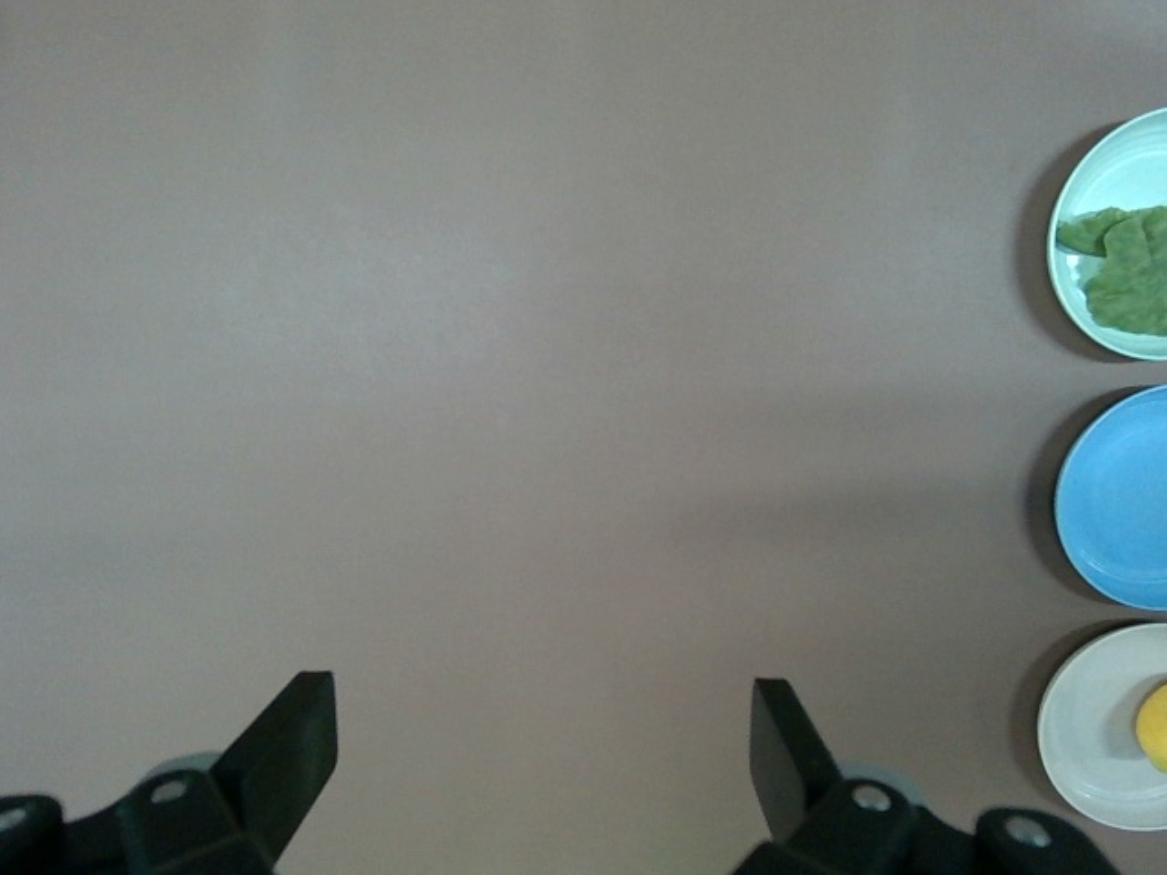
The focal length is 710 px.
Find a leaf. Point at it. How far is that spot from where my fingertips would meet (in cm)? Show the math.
Where the fingertips would meet: pixel (544, 712), depth ~ 16.4 cm
Leaf: pixel (1127, 287), depth ~ 57.4 cm
Forward = object depth - fingertip depth = 57.4 - 16.4 = 41.0 cm
Right of the fingertips ~ 45.2 cm
Down from the fingertips ~ -19.2 cm
Straight-line distance = sqrt(forward**2 + right**2 + down**2) = sqrt(41.0**2 + 45.2**2 + (-19.2)**2) = 64.0 cm
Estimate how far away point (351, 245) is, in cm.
60.6
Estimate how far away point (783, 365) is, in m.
0.611
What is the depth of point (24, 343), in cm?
62.5
